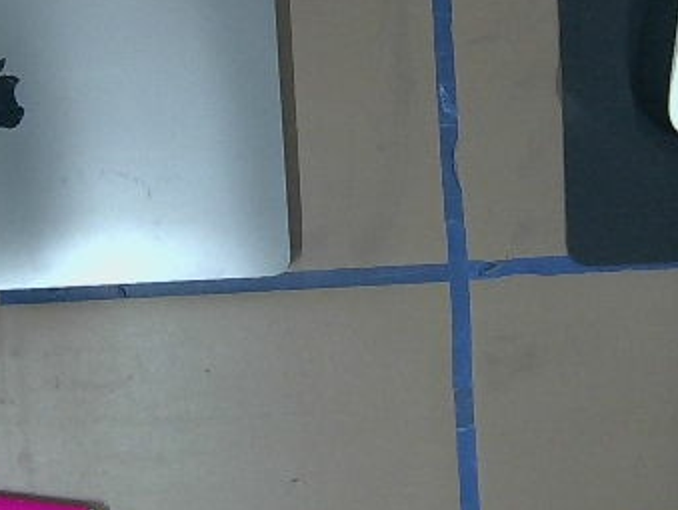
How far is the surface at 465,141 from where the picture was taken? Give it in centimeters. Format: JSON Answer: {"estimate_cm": 48.6}
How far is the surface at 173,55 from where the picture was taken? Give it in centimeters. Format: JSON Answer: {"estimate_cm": 48.0}
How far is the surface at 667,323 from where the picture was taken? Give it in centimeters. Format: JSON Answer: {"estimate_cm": 49.4}
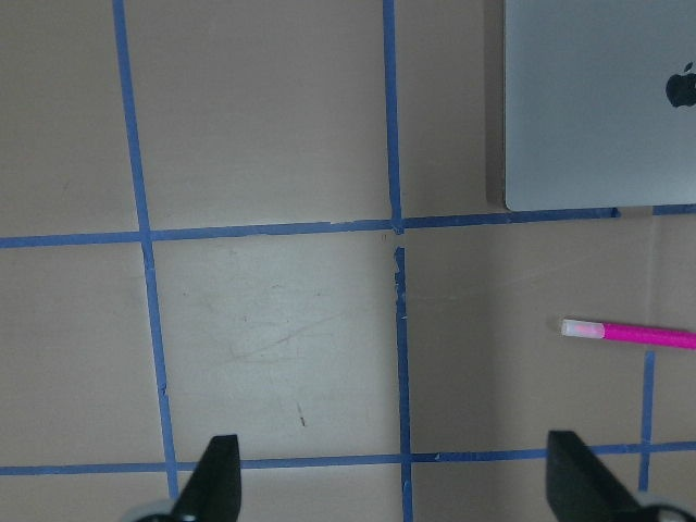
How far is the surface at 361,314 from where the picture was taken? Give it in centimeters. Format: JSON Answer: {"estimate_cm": 49.0}
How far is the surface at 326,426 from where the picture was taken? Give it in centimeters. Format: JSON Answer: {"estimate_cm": 50.9}
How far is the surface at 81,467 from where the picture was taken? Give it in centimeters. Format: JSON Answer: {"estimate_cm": 52.1}
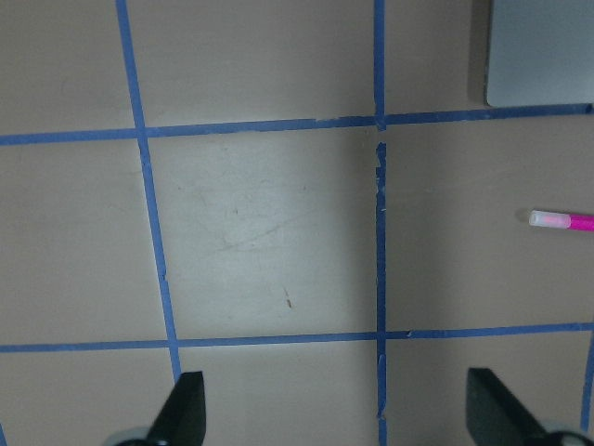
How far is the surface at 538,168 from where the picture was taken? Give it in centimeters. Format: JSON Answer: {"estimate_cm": 43.5}
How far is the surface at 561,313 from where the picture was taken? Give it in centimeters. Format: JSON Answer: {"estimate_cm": 47.9}
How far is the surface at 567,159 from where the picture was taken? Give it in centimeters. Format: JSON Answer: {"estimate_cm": 43.1}
